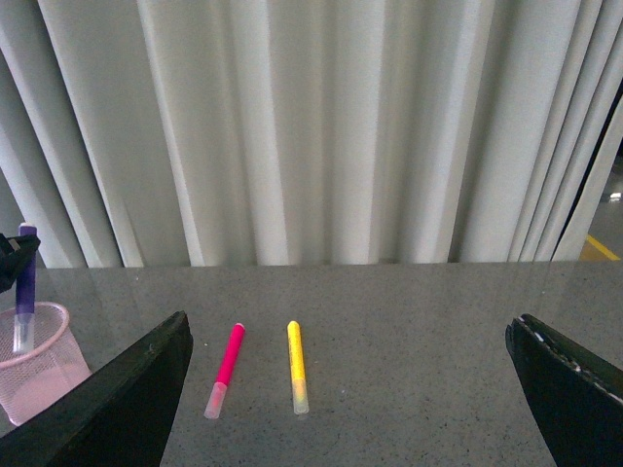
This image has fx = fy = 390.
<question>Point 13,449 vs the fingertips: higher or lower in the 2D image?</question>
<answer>lower</answer>
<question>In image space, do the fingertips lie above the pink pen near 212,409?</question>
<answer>yes</answer>
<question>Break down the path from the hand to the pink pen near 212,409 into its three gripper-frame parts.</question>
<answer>left by 11.3 cm, down by 28.9 cm, forward by 18.5 cm</answer>
